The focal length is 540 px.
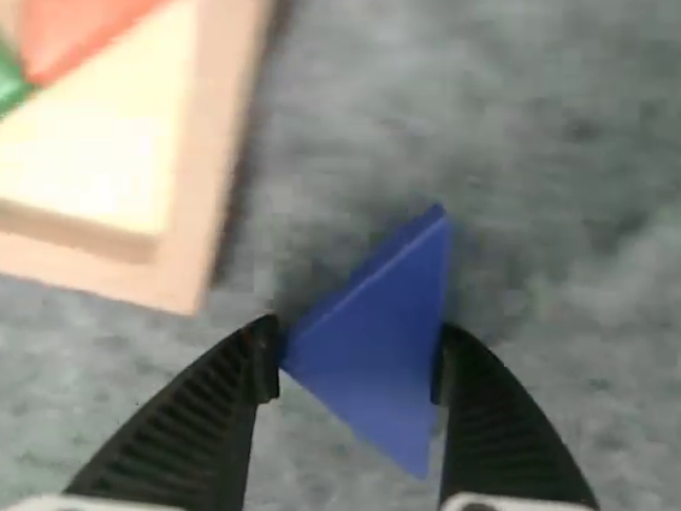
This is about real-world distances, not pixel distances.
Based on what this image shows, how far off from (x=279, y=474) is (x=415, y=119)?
0.319 feet

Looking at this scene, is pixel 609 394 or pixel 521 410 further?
pixel 609 394

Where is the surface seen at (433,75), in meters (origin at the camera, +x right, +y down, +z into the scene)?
(0.017, -0.032, 0.097)

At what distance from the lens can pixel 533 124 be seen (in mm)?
101

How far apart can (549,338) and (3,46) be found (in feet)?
0.39

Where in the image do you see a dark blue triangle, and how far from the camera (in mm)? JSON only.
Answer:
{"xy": [379, 361], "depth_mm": 114}

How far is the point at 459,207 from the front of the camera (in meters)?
0.11

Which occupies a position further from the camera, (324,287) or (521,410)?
(324,287)

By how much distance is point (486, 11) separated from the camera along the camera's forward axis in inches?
3.64

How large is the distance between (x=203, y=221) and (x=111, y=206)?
0.02 metres

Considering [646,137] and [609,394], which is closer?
[646,137]

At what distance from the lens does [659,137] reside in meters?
0.10

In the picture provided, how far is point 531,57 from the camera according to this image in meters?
0.10

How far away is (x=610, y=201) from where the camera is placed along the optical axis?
0.353 ft

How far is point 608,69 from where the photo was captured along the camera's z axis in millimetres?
96

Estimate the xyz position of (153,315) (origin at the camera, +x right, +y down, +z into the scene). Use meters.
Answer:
(-0.042, 0.014, 0.122)

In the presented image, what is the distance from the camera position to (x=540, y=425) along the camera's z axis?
0.09m
